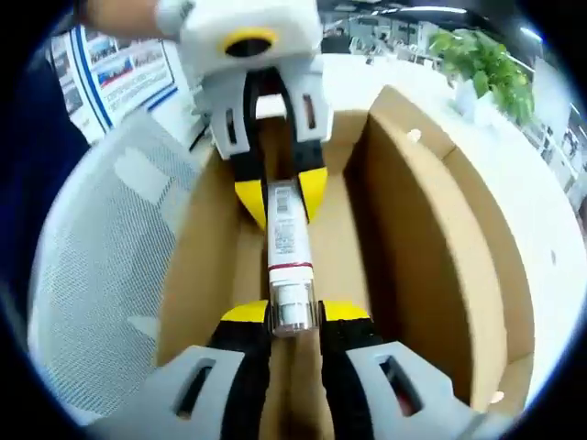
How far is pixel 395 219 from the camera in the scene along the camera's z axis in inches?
5.61

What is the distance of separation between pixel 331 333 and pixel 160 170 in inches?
9.96

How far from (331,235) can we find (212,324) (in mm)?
136

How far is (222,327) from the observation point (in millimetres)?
74

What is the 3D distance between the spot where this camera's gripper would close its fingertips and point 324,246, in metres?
0.065

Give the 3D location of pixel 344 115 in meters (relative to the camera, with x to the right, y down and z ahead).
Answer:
(0.052, -0.104, 0.175)

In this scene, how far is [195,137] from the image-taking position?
1995mm

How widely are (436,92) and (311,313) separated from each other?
861mm

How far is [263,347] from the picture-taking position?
2.64 inches

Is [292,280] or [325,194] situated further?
[325,194]

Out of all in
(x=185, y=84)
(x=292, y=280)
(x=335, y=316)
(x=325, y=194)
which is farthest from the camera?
(x=185, y=84)

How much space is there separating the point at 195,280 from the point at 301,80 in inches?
5.95

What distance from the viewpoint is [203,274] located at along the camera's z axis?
121 millimetres

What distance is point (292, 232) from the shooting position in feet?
0.426

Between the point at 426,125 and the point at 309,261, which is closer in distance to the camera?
the point at 309,261

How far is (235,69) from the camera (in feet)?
0.314

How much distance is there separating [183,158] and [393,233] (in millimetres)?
264

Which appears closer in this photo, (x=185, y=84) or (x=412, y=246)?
(x=412, y=246)

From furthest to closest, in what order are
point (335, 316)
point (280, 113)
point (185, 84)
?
point (185, 84) > point (280, 113) > point (335, 316)

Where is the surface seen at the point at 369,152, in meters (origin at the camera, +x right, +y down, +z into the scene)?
(0.081, -0.069, 0.189)

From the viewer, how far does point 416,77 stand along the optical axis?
2.015 feet

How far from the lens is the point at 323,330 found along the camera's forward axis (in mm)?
78

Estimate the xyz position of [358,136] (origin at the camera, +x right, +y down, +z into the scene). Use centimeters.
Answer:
(7.1, -8.9, 19.2)

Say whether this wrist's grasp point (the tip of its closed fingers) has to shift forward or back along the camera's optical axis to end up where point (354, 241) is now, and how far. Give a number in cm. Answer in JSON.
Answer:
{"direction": "forward", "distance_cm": 5.4}

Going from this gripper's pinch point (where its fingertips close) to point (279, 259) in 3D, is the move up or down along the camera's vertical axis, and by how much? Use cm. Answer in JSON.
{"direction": "up", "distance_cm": 2.9}

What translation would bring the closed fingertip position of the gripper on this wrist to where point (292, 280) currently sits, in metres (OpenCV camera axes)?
(-0.013, -0.016, -0.014)

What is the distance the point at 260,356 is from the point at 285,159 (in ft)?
0.659
